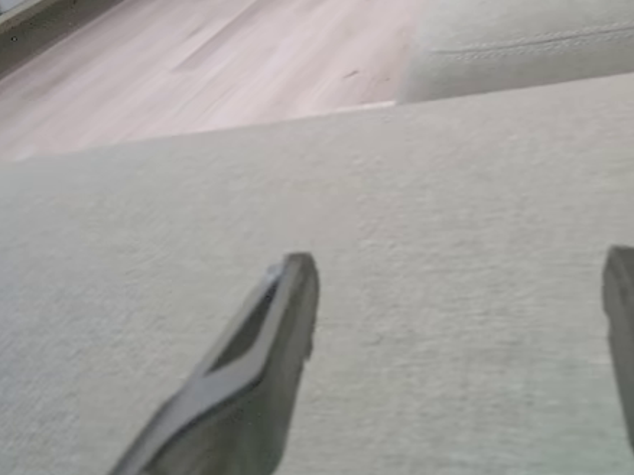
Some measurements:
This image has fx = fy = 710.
Input: which one closer to camera, point (155,91) or point (337,409)?
[A] point (155,91)
[B] point (337,409)
Output: B
Input: Which is nearer to the camera, would you say: point (302,61) or point (182,16)?
[A] point (182,16)
[B] point (302,61)
Output: B
Input: Let me know whether point (602,469) is farther from the camera than 0.11m.
[A] Yes
[B] No
Output: A
Input: Depth estimate for point (252,25), please.
[A] 1.9m
[B] 3.7m
[C] 1.0m
[D] 0.5m
Output: A
Input: Checking: how far is point (337,409) from point (252,25)?
[A] 1.9m
[B] 5.7m
[C] 3.3m
[D] 10.0m
Output: A
Input: What's the as-the-crow-flies distance from point (155,91) to point (602,469)?
[A] 0.8m
[B] 3.7m
[C] 1.7m
Output: C
